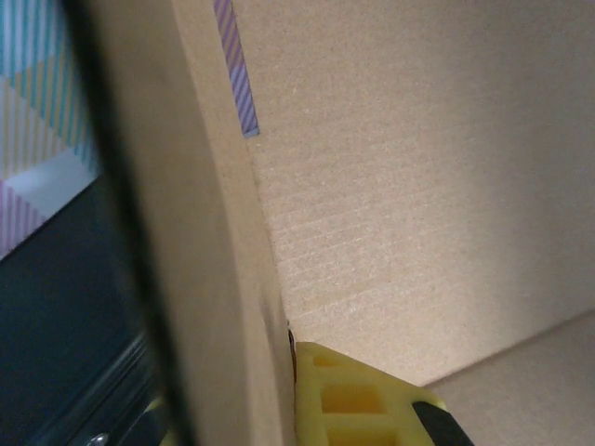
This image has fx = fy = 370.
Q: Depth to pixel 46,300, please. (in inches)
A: 10.6in
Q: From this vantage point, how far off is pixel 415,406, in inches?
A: 2.4in
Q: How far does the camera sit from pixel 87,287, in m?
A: 0.264m
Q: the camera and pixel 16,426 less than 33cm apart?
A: Yes
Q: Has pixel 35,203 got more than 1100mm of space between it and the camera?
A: No
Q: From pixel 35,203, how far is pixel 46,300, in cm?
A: 24.2cm
